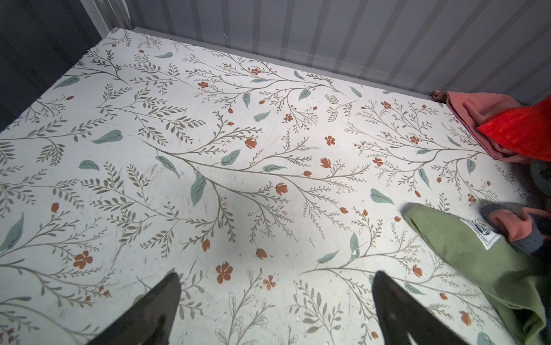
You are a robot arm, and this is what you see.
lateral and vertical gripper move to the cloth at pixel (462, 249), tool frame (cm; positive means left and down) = (-21.0, 8.0)
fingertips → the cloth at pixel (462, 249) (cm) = 24.3
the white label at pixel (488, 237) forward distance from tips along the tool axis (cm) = 10.4
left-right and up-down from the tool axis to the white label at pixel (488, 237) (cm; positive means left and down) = (-25.0, 7.6)
